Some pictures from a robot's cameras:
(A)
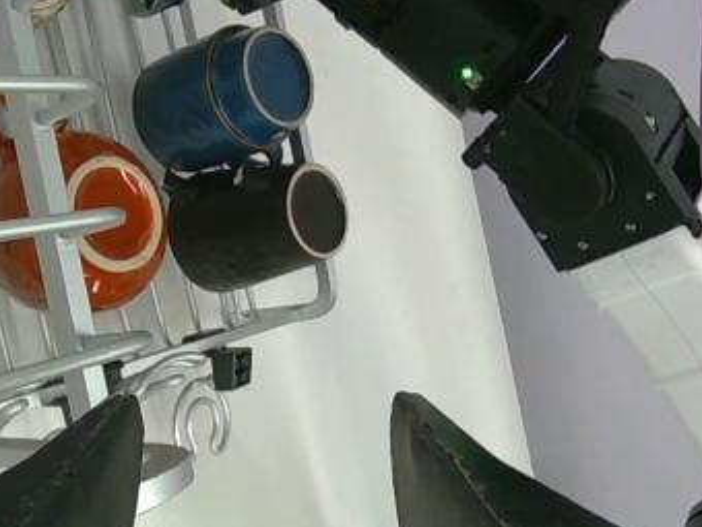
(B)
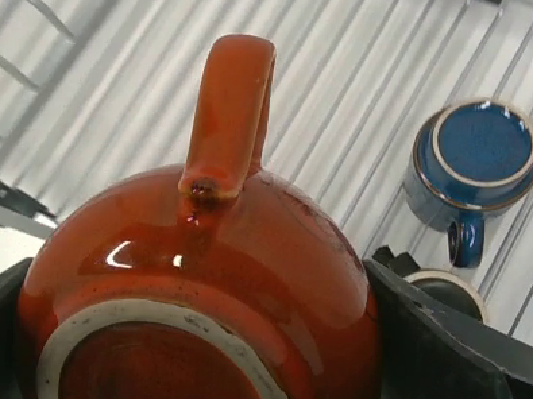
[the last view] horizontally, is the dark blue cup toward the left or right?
right

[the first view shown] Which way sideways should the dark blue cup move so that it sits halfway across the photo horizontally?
right

